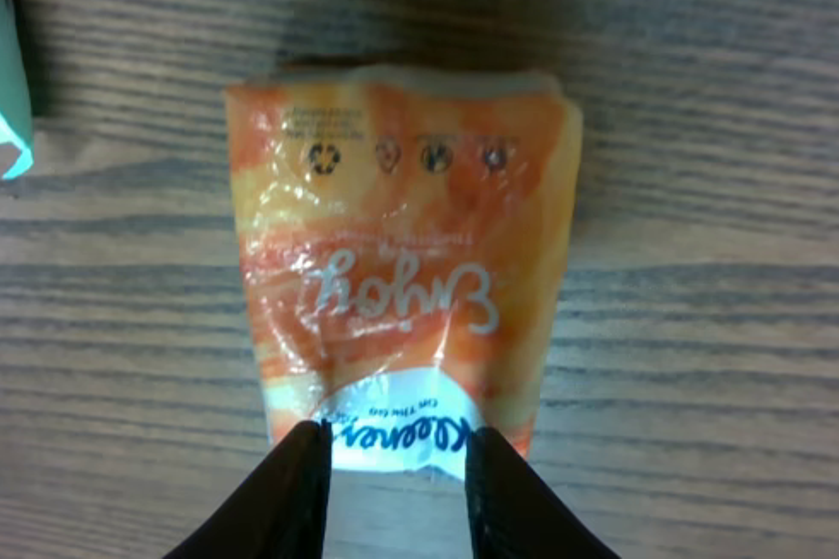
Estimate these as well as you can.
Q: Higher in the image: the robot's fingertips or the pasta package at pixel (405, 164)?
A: The pasta package at pixel (405, 164) is higher in the image.
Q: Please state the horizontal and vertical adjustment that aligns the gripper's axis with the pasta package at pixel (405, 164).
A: It's 0.1 cm to the right and 4.8 cm up in the gripper's frame.
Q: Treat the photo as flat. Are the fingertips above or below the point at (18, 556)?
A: In the photo, the fingertips are above the point at (18, 556).
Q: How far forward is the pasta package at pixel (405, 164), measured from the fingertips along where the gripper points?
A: The pasta package at pixel (405, 164): 0.9 cm.
